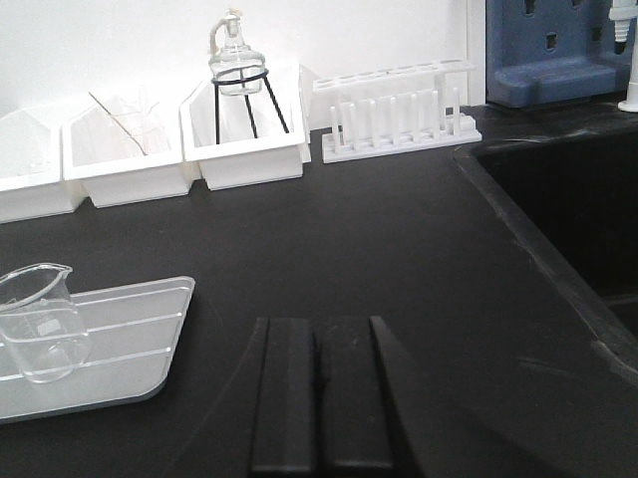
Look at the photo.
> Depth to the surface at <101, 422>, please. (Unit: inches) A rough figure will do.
13 in.
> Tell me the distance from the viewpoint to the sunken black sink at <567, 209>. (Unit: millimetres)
673 mm.
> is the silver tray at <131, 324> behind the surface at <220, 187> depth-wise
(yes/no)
No.
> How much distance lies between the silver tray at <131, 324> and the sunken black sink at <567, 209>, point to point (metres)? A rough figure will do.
0.57 m.
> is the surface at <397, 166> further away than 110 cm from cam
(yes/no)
No.
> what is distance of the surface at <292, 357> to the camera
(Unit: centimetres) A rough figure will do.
9 cm.
